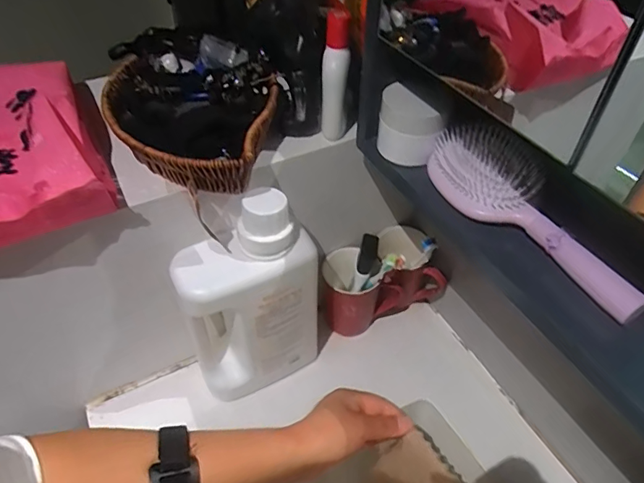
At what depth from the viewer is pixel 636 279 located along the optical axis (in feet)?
1.428

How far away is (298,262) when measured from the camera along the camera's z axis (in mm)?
524

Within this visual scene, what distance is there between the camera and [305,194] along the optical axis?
0.596 m

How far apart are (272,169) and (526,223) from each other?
26.5 centimetres

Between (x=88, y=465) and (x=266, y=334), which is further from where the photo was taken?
(x=266, y=334)

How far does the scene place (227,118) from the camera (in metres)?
0.475

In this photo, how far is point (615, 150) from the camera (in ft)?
2.923

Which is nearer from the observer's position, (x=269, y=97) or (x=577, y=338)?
(x=269, y=97)

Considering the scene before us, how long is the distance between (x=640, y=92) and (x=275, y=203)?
67.5cm

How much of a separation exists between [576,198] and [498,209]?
8.2 centimetres

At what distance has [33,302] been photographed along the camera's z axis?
1.672ft

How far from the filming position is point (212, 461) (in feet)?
1.279

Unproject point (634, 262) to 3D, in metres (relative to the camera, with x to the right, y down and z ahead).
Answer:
(0.282, 0.019, 0.434)

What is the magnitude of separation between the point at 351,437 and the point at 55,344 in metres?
0.374

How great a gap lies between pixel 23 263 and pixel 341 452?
0.344 meters

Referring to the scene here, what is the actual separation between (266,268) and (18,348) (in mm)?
308

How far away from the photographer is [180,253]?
0.526m

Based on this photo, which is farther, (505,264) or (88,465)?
(505,264)

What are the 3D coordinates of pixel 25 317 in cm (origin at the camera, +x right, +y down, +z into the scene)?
(-32.3, 8.3, 52.4)

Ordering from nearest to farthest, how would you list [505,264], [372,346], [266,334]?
[266,334] → [505,264] → [372,346]

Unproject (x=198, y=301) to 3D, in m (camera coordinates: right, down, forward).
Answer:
(-0.126, 0.061, 0.490)

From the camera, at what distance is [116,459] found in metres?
0.359

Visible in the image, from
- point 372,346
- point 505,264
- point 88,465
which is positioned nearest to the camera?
point 88,465
